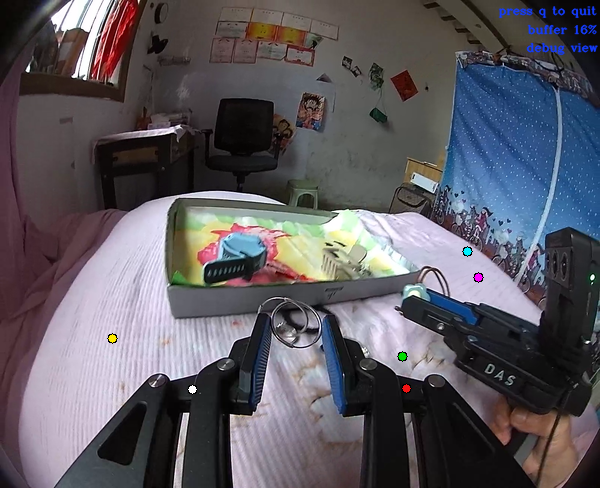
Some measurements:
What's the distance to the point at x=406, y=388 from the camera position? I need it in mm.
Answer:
67 mm
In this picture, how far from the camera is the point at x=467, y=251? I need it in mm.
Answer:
520 mm
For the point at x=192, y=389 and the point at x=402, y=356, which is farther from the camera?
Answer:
The point at x=402, y=356
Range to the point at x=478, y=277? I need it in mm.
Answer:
398 mm
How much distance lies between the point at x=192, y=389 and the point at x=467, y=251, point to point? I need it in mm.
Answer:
692 mm
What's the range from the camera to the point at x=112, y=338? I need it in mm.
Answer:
141 mm
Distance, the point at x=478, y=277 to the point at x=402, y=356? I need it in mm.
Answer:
361 mm
